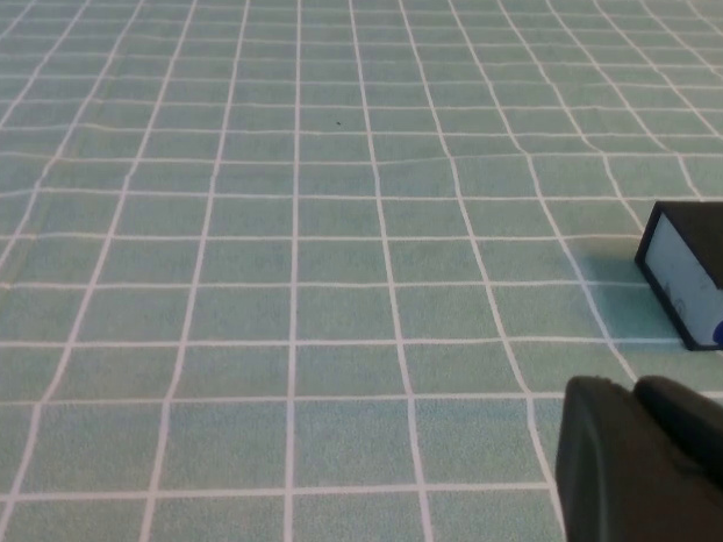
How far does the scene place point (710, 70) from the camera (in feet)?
1.887

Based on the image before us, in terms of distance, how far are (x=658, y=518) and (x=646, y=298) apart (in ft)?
0.987

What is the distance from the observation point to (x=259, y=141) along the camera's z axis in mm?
461

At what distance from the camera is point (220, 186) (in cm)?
41.6

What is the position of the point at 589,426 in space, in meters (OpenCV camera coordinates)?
(0.030, 0.020, 0.092)

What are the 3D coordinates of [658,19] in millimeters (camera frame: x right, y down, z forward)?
(276, -234, 666)

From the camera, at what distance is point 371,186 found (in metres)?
0.421

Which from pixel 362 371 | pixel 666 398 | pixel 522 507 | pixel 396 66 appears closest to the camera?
pixel 666 398

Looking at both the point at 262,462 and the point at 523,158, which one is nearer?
the point at 262,462

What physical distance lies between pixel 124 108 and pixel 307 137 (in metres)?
0.132

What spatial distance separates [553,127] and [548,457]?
284 millimetres

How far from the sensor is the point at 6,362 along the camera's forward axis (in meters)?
0.300

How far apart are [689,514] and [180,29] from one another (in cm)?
61.7

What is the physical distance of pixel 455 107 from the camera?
509 mm

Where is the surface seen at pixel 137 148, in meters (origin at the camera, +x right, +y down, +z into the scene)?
(-0.142, -0.078, 0.447)

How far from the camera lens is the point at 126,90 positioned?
0.512m

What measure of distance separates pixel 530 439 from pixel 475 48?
0.409 meters

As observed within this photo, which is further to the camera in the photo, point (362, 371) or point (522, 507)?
point (362, 371)

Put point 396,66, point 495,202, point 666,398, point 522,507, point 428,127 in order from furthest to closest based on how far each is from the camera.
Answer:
point 396,66
point 428,127
point 495,202
point 522,507
point 666,398

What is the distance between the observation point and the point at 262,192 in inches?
16.25

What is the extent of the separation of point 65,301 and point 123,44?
32.2 centimetres

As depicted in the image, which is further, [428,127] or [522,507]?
[428,127]

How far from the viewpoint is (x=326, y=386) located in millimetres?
295
